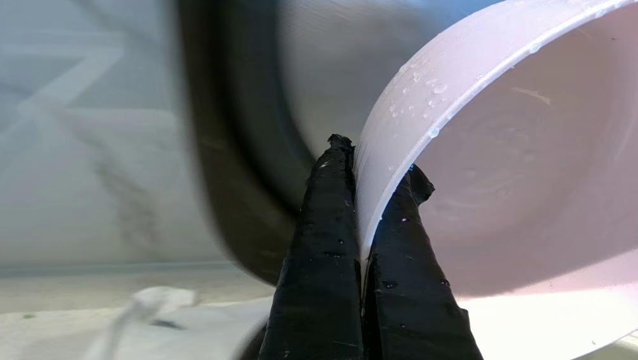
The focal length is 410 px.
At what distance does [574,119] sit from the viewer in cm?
15.4

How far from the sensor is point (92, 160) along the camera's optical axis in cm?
37.1

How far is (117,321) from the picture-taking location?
402 millimetres

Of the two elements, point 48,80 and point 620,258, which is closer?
point 620,258

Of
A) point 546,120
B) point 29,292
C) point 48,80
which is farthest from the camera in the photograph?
point 29,292

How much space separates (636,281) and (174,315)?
363 millimetres

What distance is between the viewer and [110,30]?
0.326 m

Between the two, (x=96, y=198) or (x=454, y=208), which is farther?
(x=96, y=198)

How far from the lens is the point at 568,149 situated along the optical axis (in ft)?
0.527

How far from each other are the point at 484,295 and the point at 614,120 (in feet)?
0.273

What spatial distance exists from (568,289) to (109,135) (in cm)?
35.9

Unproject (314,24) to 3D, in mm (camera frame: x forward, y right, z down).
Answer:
(340, -4, -127)

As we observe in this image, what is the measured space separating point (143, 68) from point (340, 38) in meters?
0.166

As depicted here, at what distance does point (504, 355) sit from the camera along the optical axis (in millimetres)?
156

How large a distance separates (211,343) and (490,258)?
28.5 centimetres

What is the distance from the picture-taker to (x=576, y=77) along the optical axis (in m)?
0.146

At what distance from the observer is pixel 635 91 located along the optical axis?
0.466ft

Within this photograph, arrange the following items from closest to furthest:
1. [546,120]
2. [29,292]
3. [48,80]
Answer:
[546,120] → [48,80] → [29,292]

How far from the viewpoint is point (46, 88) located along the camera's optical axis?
338mm

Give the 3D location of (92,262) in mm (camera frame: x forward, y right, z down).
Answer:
(419, -234, 85)

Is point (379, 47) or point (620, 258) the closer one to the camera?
point (620, 258)

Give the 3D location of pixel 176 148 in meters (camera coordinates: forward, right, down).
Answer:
(0.377, -0.131, -0.029)
